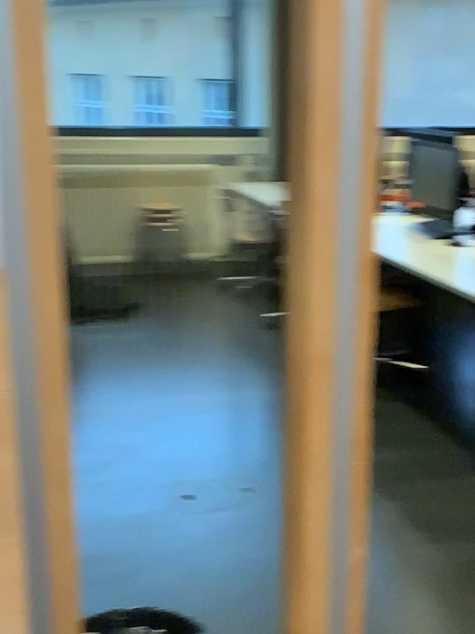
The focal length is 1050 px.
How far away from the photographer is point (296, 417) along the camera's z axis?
1900mm

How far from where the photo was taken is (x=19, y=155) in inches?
63.8

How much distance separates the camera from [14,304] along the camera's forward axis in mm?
1670

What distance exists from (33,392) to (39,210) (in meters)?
0.29

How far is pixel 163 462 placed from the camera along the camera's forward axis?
4.25 m

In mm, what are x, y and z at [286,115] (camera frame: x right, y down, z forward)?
(82, -334, 1781)

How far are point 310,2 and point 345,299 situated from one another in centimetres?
49

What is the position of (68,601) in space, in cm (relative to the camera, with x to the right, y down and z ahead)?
(-30, 50, 185)

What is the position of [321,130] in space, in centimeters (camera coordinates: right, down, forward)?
(14, -31, 175)

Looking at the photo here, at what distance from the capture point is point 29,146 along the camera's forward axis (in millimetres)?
1629

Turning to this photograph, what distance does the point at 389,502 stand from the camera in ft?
12.7

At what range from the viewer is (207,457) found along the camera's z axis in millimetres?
4274

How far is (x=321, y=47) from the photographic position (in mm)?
1721

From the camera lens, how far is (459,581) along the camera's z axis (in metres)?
3.27
